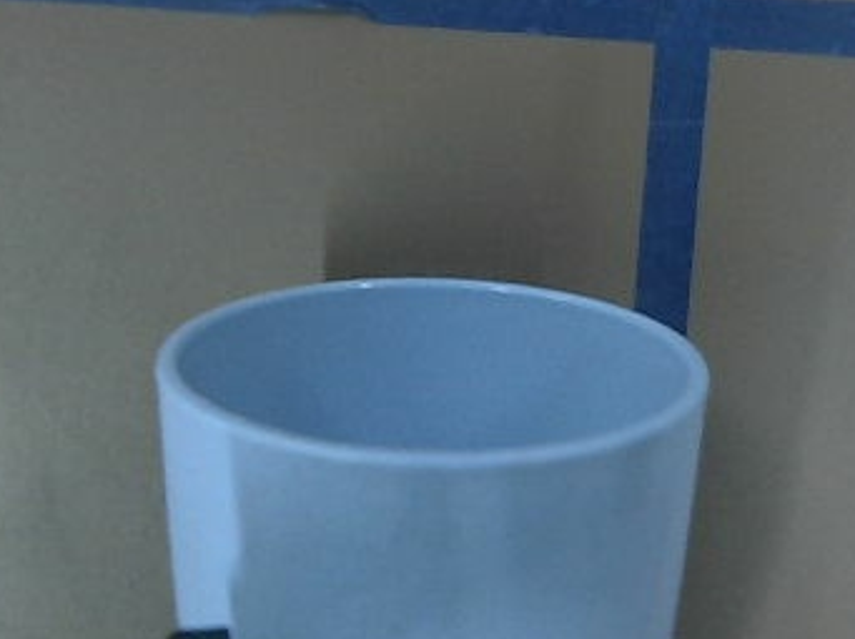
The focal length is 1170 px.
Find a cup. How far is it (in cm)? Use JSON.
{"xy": [427, 472], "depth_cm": 13.4}
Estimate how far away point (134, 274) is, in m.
0.207
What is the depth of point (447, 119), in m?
0.205
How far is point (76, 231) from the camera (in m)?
0.205
